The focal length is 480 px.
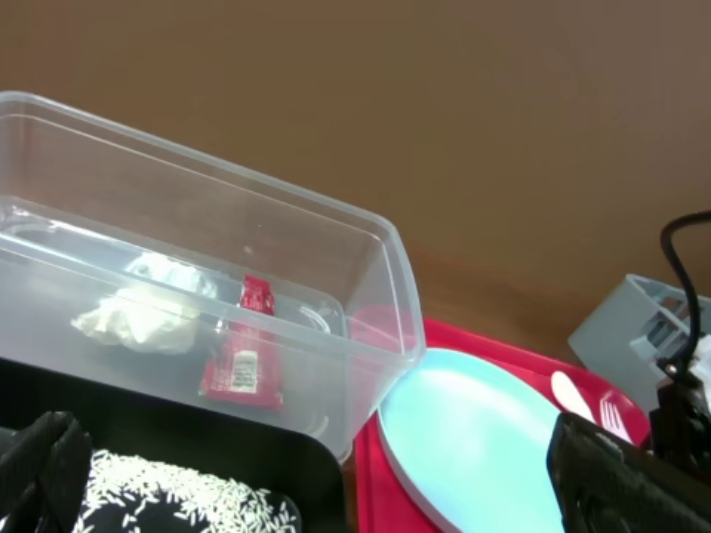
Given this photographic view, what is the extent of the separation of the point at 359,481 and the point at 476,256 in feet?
1.46

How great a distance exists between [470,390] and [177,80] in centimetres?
44.2

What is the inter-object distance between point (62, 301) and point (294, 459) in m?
0.15

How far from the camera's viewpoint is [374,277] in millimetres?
374

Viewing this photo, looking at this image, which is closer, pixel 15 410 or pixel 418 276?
pixel 15 410

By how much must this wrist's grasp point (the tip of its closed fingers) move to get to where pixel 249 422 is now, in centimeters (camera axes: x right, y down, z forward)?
(-4.8, 4.8, 15.4)

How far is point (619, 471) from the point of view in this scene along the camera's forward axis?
7.6 cm

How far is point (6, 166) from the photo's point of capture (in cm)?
34.3

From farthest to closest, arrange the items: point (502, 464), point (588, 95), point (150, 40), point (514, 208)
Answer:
1. point (514, 208)
2. point (588, 95)
3. point (150, 40)
4. point (502, 464)

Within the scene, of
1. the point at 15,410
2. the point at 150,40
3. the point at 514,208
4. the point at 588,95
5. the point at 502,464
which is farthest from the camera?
the point at 514,208

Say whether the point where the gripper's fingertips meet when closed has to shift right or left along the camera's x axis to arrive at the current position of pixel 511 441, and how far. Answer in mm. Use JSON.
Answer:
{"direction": "right", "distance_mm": 129}

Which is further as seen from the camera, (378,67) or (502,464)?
(378,67)

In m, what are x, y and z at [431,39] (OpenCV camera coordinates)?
(0.082, -0.247, 0.529)

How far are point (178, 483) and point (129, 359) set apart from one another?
71 mm

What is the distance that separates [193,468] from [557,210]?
566 millimetres

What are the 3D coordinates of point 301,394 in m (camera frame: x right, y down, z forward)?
(-0.030, 0.071, 0.264)

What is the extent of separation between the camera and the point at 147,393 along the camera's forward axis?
23.8cm

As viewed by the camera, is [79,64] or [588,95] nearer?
[79,64]

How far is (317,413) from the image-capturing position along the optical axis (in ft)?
0.90

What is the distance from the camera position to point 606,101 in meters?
0.59

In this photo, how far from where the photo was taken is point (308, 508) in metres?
0.26

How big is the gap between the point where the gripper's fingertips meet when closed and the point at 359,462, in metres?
0.23

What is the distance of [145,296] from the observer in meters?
0.22

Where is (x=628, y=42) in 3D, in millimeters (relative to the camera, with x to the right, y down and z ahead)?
(303, -250, 555)

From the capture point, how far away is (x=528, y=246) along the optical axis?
0.68m

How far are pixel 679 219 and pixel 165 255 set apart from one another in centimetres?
59.9

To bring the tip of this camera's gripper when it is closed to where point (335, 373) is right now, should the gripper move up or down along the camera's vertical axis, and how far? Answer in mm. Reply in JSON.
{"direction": "down", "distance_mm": 22}
